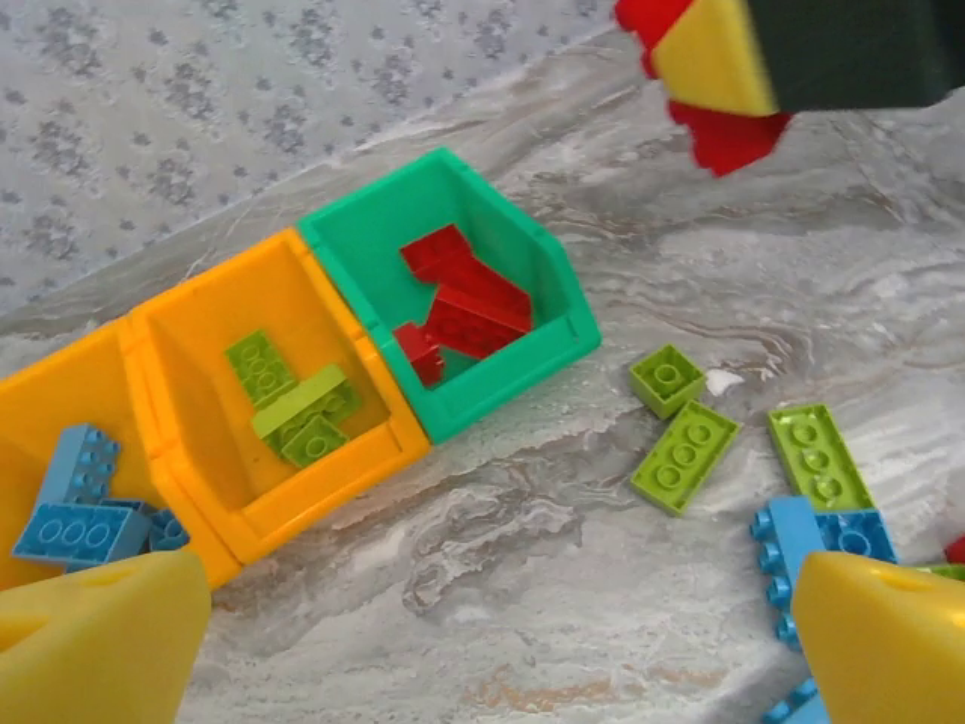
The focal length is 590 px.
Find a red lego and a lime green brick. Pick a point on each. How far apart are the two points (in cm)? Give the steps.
Red lego: at (468, 323), depth ≈ 37.0 cm
Lime green brick: at (668, 380), depth ≈ 34.3 cm
Difference across the image ≈ 12.2 cm
Depth difference = 37.0 − 34.3 = 2.7 cm
Distance = √(difference across the image² + depth difference²) = √(12.2² + 2.7²) = 12.5 cm
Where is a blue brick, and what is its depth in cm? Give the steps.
Position in the image: (65, 534)
Edges: (23, 532), (143, 541)
Span in the image = √((143 − 23)² + (541 − 532)²) = 120 px
Physical span ≈ 7.0 cm
Distance = focal length × physical span / span in the image = 590 × 7.0 / 120 = 34.4 cm
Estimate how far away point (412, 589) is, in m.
0.322
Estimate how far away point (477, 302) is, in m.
0.375
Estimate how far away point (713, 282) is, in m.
0.407
